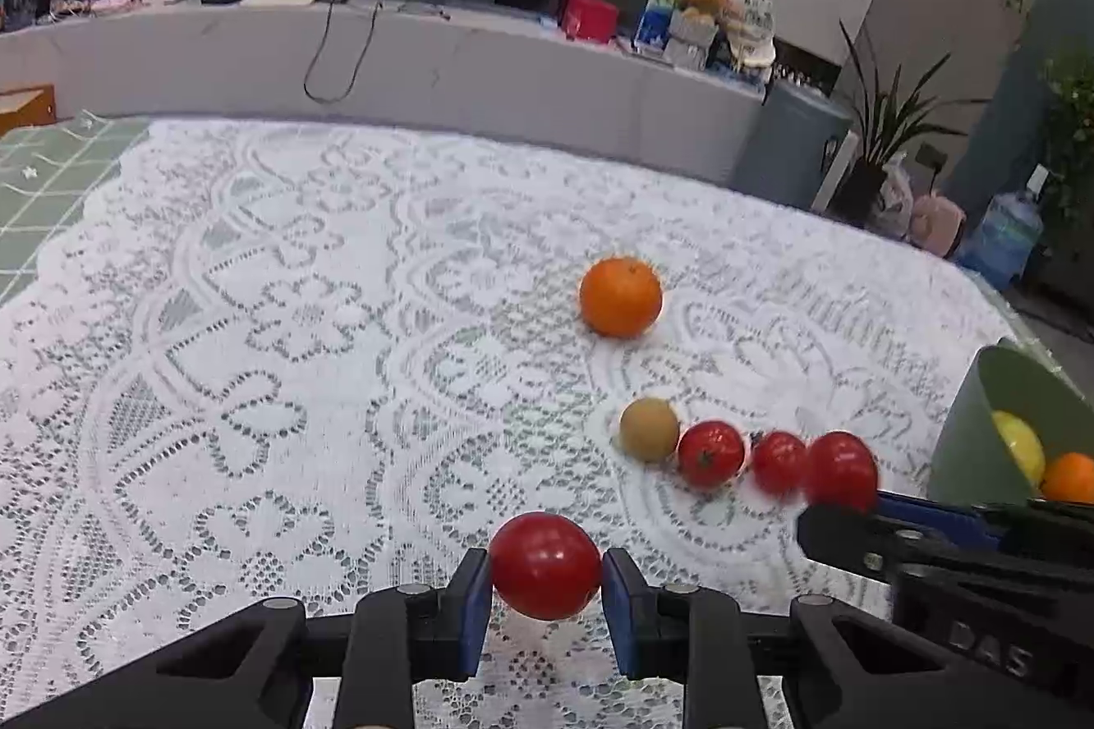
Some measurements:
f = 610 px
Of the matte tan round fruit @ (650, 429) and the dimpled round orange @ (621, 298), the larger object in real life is the dimpled round orange.
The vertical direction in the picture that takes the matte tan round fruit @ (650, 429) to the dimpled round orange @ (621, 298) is up.
